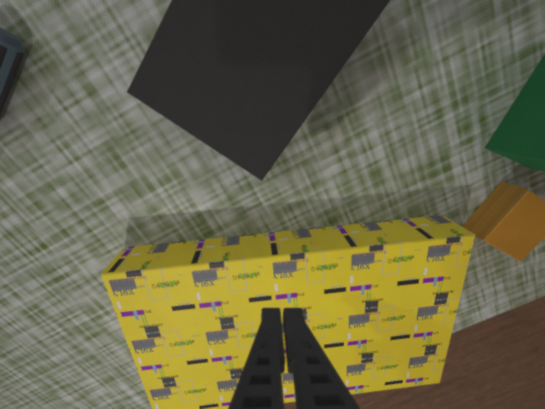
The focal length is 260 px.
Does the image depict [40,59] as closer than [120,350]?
Yes

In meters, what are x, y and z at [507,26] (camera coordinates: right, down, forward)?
(0.141, -0.106, 0.156)

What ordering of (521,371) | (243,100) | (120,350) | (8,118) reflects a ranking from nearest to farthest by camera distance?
(243,100) → (8,118) → (120,350) → (521,371)

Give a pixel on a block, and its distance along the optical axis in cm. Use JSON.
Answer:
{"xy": [510, 220], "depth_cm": 18.0}

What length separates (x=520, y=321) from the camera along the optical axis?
1.462 meters

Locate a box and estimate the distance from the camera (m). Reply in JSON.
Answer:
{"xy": [249, 69], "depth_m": 0.125}

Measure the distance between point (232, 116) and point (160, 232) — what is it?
104 millimetres

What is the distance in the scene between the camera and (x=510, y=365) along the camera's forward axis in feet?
5.232

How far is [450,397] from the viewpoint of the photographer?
166.8 cm

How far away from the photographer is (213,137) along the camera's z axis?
13.5 cm

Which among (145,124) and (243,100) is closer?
(243,100)

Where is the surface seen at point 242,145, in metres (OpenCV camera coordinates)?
(-0.016, -0.031, 0.138)

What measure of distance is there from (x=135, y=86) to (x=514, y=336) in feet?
7.121

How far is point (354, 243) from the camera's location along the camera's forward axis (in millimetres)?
170

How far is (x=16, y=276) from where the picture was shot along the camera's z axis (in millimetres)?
192

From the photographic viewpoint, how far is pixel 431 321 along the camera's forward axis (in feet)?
0.636

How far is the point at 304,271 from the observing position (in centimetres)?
16.9

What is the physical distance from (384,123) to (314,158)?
0.050 meters

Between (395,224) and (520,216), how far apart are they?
0.269 ft
